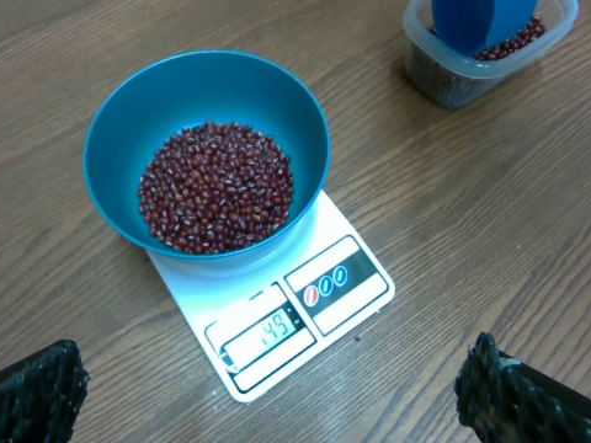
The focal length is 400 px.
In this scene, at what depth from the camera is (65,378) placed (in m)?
0.087

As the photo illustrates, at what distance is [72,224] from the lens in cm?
35.0

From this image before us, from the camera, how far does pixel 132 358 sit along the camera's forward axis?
0.305 m

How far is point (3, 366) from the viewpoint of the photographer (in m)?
0.298

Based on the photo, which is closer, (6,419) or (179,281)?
(6,419)

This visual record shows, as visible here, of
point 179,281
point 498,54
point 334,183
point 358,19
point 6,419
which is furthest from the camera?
point 358,19

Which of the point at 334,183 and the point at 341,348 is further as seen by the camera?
the point at 334,183

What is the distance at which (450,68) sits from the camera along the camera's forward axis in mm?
357

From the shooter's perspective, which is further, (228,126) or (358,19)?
(358,19)

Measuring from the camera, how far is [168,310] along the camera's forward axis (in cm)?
32.2

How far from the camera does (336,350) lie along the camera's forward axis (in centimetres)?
31.6

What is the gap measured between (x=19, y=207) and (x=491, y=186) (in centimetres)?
44.1

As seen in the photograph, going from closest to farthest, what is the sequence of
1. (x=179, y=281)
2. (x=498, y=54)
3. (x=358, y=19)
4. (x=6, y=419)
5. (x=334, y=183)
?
(x=6, y=419)
(x=179, y=281)
(x=334, y=183)
(x=498, y=54)
(x=358, y=19)

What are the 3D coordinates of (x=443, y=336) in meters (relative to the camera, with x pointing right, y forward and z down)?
(0.119, 0.325, 0.092)

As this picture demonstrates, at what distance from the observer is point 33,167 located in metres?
0.372

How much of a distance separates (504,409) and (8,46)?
0.564m

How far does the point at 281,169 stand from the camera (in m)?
0.319

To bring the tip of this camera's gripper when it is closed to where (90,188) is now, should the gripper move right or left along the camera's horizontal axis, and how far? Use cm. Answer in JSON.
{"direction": "left", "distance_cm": 12.6}

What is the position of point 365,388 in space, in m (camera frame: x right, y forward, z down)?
(0.053, 0.305, 0.127)

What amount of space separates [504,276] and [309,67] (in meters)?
0.286

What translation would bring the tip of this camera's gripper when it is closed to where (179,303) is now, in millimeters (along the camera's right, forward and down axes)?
(-85, 210, 29)

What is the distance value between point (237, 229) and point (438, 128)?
0.243 meters

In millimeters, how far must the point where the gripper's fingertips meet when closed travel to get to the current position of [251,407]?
228

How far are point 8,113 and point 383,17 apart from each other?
1.405 feet

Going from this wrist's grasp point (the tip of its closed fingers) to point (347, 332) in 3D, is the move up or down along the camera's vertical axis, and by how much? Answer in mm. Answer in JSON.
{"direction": "down", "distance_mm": 55}

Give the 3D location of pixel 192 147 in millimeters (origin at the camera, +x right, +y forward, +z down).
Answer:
(-82, 316, -59)

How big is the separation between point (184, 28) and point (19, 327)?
35.5 centimetres
